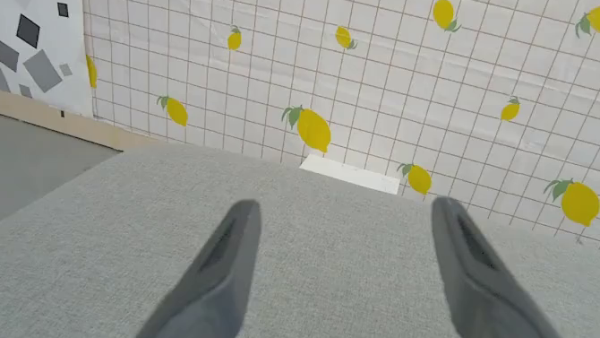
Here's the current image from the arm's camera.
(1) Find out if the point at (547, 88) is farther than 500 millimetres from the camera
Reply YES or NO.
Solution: YES
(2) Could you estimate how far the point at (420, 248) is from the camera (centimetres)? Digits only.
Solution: 36.3
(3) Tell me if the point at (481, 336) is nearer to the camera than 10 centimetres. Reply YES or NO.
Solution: YES
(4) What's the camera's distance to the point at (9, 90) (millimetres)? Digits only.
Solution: 1185
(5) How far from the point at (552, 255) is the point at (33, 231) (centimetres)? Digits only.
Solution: 44.4
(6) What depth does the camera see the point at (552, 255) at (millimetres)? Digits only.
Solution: 389
